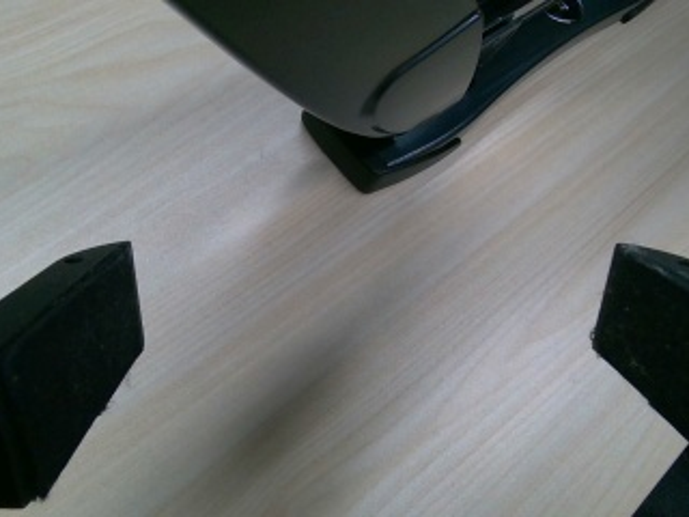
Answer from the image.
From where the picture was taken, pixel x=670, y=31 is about twenty-five centimetres away.
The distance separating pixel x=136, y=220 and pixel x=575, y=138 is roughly nineteen centimetres.
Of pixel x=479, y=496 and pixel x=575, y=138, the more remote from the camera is pixel x=575, y=138.
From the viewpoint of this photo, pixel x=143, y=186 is seventeen centimetres away.
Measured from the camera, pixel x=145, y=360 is fifteen centimetres away.
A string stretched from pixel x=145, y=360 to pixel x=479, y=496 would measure twelve centimetres.
